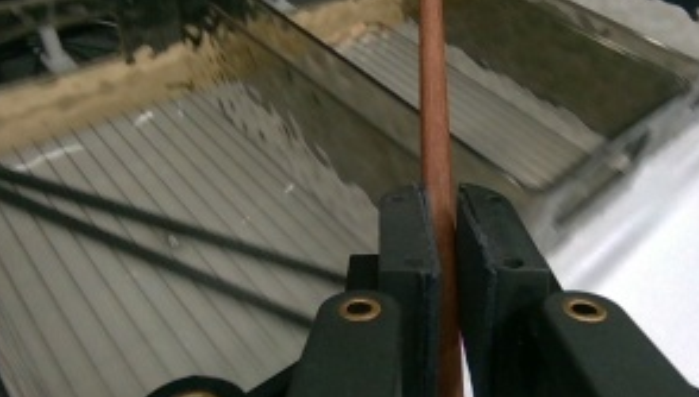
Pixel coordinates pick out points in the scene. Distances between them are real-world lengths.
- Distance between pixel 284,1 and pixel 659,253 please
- That's roughly 30.3 cm.
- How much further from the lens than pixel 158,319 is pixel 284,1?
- About 14.5 cm.
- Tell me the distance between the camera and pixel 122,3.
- I'd say 31.1 cm.
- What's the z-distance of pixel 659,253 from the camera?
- The depth is 28.2 cm.
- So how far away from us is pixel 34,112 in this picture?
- That's 31.6 cm.
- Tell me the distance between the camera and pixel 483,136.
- I'd estimate 34.6 cm.
